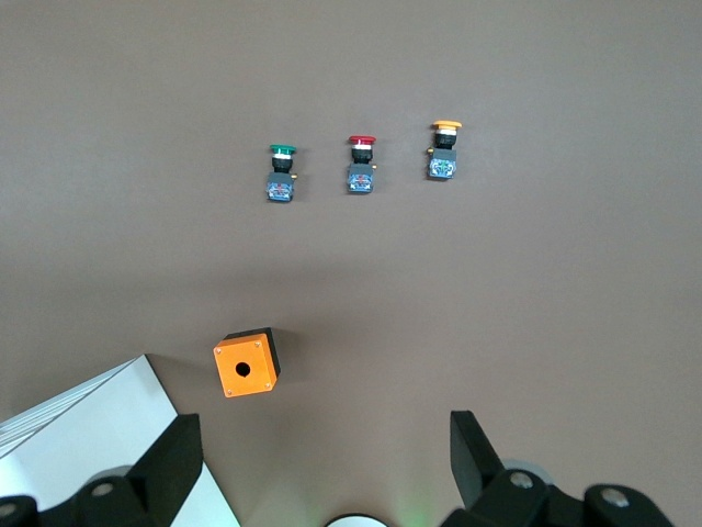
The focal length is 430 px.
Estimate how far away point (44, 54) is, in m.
0.605
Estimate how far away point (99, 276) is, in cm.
65.9
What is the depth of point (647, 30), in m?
0.576
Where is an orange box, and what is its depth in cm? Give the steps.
Location: (245, 356)
Edges: (218, 369), (277, 356)
Size in the image = sqrt((277 - 218)^2 + (369 - 356)^2) = 60 px
Real size ≈ 8.7 cm
Depth = focal length * real size / size in the image = 430 * 8.7 / 60 = 62.3 cm
